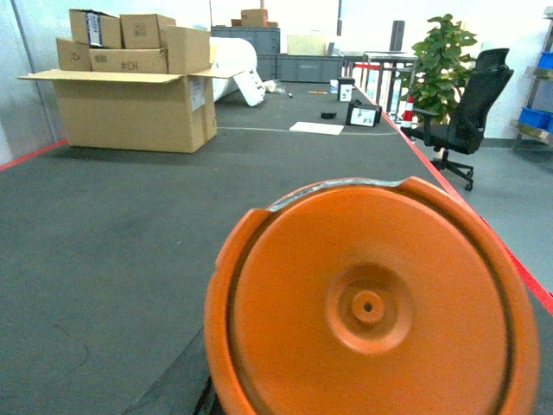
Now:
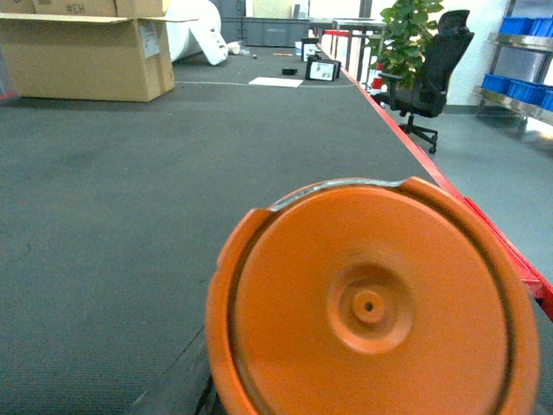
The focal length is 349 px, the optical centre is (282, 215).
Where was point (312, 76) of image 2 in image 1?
[353, 122]
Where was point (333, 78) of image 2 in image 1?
[374, 123]
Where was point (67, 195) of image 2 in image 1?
[122, 276]
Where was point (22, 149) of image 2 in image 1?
[76, 212]
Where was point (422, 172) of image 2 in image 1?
hidden
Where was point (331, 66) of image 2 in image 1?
[372, 112]
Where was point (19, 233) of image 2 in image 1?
[78, 328]
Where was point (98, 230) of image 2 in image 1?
[156, 326]
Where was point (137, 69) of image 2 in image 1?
[184, 122]
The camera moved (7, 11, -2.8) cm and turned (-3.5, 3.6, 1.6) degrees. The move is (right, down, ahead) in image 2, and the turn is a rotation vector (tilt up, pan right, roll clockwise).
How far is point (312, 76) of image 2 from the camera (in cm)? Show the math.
In image 1: (353, 122)
Lens distortion: small
Corrected for the turn = (353, 122) rotated by (3.5, -3.6, -1.6) degrees = (329, 98)
Shift in y = 98 − 76 = 22 px
Pixels from centre = 98 − 215 = -117 px
Depth = (focal length × move down − pixels from centre × move ahead) ÷ shift = (349 × 11 − (-117) × (-2.8)) ÷ 22 = (3839 − 327.6) ÷ 22 = 3511.4 ÷ 22 = 159.6 cm
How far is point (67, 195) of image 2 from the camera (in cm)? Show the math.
In image 1: (122, 276)
Lens distortion: small
Corrected for the turn = (122, 276) rotated by (3.5, -3.6, -1.6) degrees = (98, 261)
Shift in y = 261 − 195 = 66 px
Pixels from centre = 261 − 215 = 46 px
Depth = (focal length × move down − pixels from centre × move ahead) ÷ shift = (349 × 11 − 46 × (-2.8)) ÷ 66 = (3839 − (-128.8)) ÷ 66 = 3967.8 ÷ 66 = 60.1 cm
